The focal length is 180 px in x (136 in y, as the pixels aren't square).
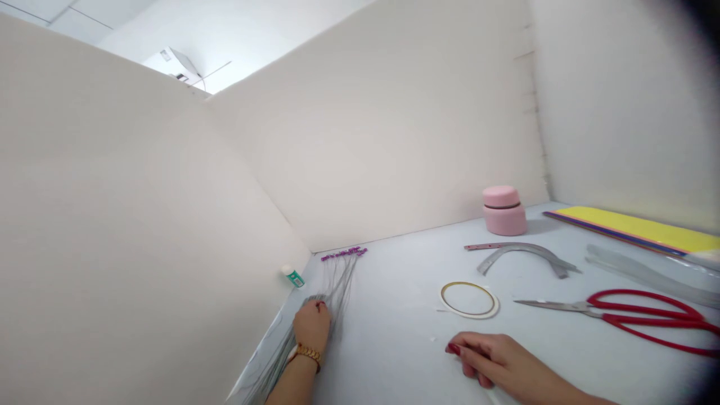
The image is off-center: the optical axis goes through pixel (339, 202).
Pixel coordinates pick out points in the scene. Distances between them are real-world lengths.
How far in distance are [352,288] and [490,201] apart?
46.2 centimetres

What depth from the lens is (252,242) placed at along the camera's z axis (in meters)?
0.52

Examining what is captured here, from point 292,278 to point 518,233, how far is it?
620 millimetres

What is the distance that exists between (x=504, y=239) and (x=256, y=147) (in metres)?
0.75

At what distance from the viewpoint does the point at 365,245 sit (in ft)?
2.01

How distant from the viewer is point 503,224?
45.5cm

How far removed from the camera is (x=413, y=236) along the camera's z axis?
588mm

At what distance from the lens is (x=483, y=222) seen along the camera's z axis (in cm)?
54.9

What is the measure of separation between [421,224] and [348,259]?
0.977 feet

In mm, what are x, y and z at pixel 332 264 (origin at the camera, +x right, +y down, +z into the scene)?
(-22, 274, 582)

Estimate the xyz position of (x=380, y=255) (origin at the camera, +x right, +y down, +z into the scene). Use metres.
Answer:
(0.129, 0.219, 0.542)

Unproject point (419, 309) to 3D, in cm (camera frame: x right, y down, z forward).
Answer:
(15.7, 27.7, 34.0)

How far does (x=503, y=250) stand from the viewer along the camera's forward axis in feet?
1.37

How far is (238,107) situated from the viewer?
47.8 cm

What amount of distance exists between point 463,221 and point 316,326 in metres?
0.58

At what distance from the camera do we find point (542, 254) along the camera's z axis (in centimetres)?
37.4

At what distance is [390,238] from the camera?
2.035 ft

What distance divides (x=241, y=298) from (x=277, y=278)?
0.435 ft
